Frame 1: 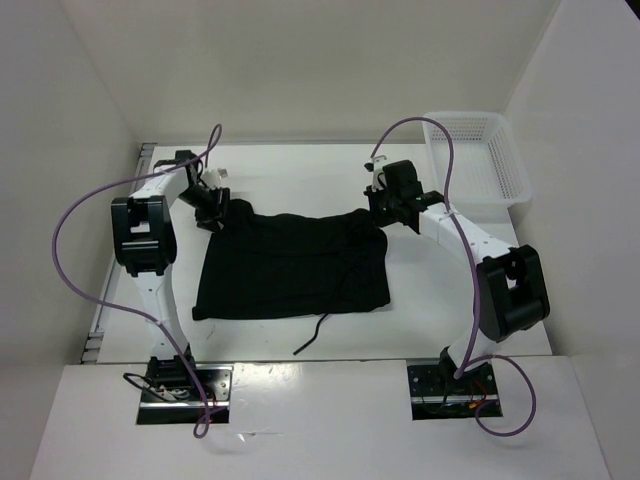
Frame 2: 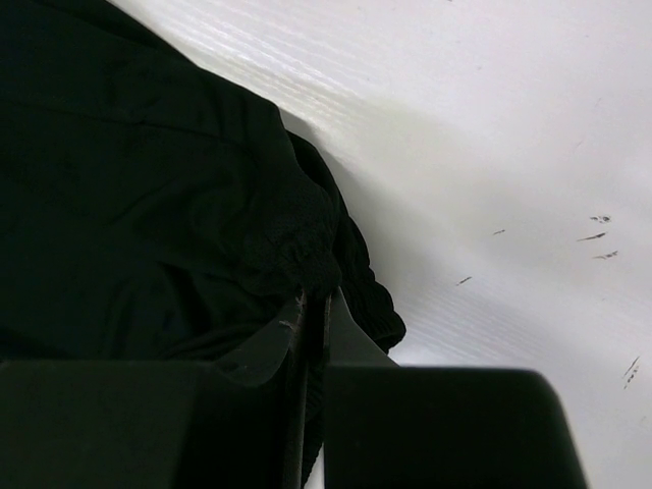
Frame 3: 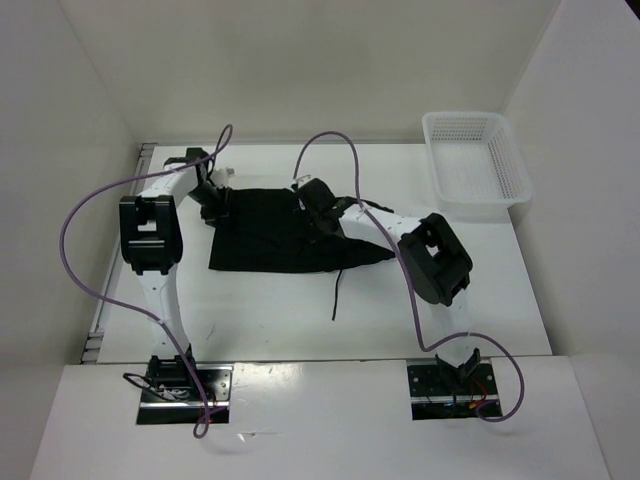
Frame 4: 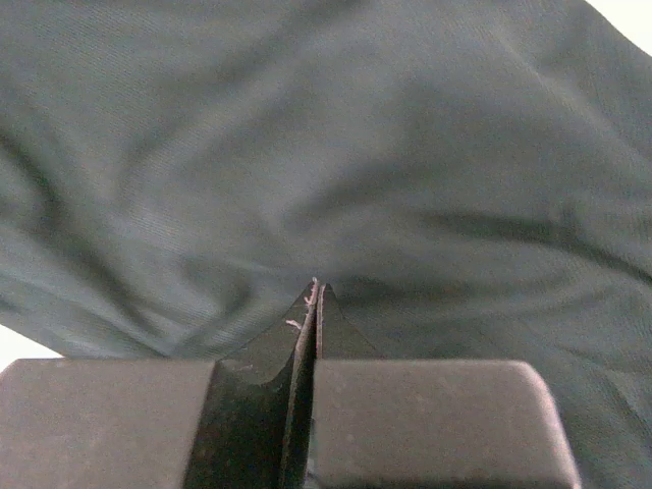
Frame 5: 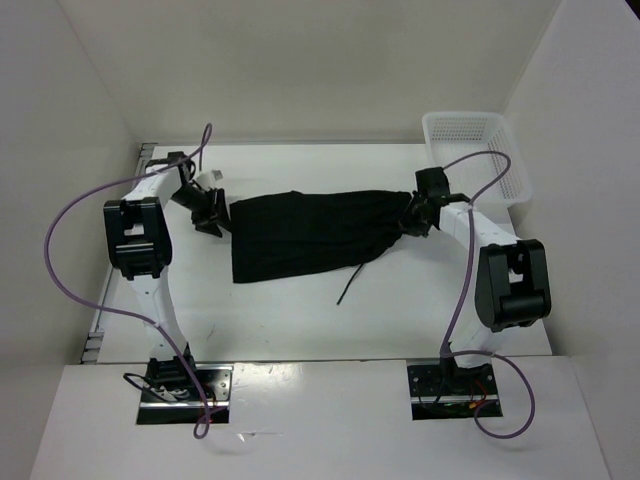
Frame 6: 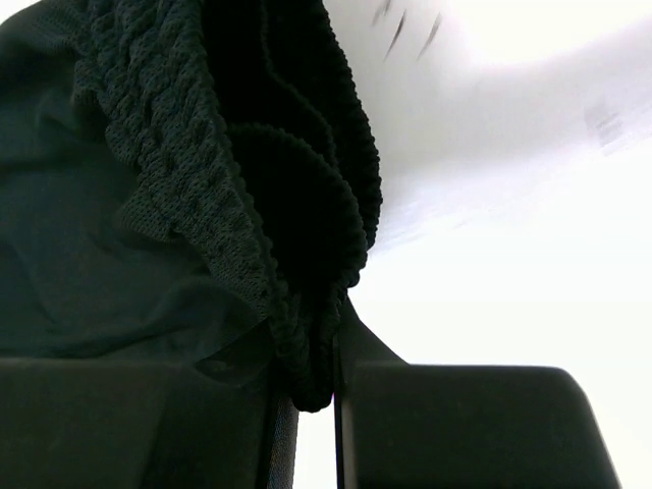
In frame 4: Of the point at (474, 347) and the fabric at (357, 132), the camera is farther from the point at (474, 347).
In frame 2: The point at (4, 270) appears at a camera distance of 10.7 inches.
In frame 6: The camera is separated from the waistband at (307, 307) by 4.5 inches.
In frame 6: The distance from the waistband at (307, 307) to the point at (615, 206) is 5.4 inches.
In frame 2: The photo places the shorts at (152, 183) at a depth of 9.9 inches.
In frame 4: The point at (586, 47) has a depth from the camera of 6.2 inches.
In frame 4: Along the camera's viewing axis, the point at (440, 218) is 6.8 inches out.
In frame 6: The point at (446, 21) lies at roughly 6.2 inches from the camera.
